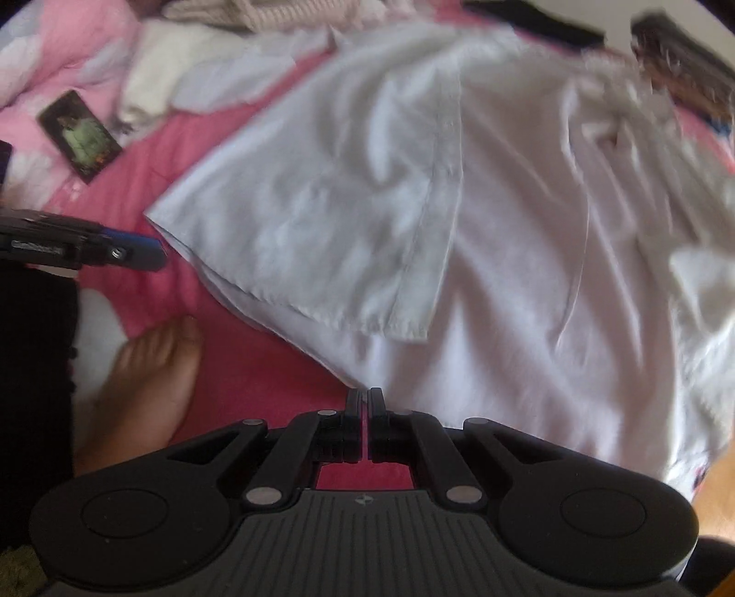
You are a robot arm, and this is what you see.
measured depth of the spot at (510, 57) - 37.2 cm
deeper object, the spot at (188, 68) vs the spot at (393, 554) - the spot at (188, 68)
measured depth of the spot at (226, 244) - 23.0 cm
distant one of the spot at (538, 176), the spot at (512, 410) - the spot at (538, 176)
